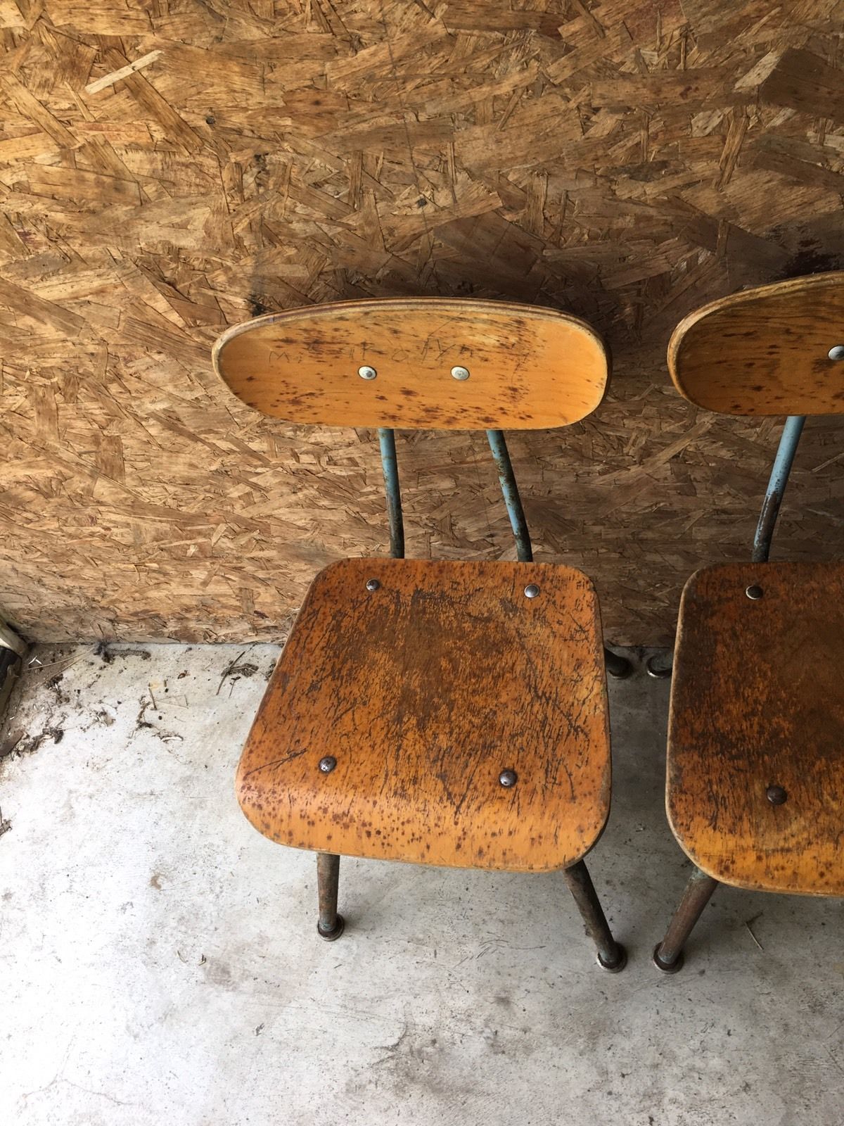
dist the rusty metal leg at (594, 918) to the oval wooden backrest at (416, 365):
0.578 m.
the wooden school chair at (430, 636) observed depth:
1.145 m.
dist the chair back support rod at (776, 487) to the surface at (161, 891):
0.829 m.
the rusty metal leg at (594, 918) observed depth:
1.194 m.
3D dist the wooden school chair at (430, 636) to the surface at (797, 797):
0.365 m.
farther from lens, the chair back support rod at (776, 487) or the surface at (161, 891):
The surface at (161, 891).
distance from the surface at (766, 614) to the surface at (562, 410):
0.270 m.
